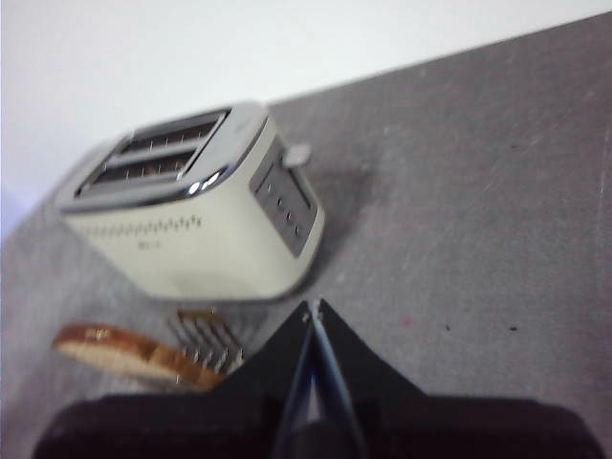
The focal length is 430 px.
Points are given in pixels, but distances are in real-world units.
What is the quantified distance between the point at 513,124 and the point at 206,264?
402 mm

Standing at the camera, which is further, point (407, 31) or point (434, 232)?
point (407, 31)

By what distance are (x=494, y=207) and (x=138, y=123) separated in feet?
2.63

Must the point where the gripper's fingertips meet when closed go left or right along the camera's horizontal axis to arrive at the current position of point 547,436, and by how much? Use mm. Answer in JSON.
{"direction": "right", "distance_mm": 28}

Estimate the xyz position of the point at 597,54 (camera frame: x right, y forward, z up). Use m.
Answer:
(0.369, 0.561, 0.227)

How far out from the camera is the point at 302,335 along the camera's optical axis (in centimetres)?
10.4

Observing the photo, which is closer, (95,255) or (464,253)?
(464,253)

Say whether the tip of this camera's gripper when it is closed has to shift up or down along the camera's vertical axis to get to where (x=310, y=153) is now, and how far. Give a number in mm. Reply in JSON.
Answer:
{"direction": "up", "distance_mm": 103}

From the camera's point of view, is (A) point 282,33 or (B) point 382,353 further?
(A) point 282,33

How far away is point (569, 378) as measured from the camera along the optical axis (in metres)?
0.32

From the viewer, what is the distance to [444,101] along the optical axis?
62.6 cm

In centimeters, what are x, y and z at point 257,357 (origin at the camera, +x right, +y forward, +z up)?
(-1.2, 9.3, -2.8)

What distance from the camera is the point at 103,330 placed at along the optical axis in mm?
340

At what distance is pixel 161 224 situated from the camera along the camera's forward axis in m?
0.40

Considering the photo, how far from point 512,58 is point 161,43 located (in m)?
0.61

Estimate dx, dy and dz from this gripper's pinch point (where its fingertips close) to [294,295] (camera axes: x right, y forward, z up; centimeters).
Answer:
(-2.3, 35.4, -4.5)

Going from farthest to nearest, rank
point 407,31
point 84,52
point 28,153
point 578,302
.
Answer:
point 28,153 > point 84,52 > point 407,31 > point 578,302

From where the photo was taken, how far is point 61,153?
107.8 centimetres

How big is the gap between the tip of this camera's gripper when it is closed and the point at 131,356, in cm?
27.3

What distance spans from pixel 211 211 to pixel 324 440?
295 mm

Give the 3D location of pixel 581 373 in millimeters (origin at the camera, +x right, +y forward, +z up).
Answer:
(195, 315, -106)

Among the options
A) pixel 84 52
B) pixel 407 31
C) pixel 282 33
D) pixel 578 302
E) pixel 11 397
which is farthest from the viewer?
pixel 84 52

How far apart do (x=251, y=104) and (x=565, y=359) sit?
0.35 meters

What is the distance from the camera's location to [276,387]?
0.08 m

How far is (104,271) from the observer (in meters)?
0.67

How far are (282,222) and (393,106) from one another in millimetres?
341

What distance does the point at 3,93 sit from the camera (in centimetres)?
96.6
